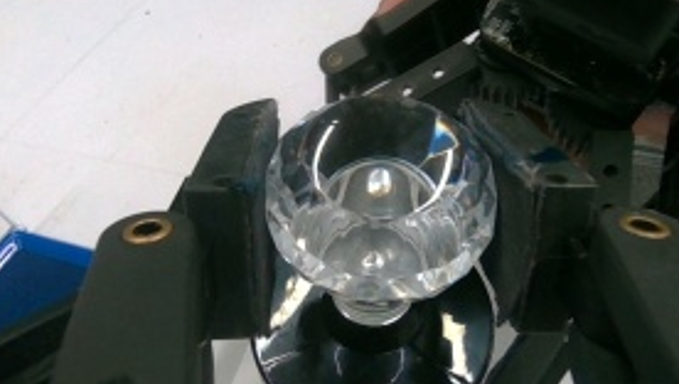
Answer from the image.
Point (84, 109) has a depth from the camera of 13.0 in.
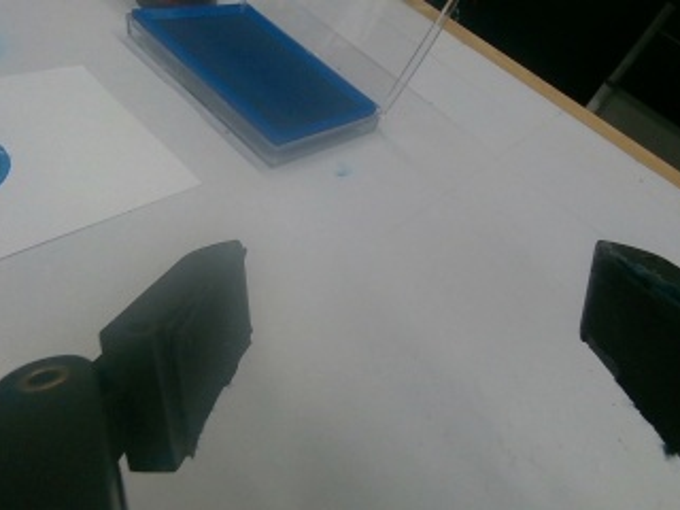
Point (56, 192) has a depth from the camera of 7.9 in.
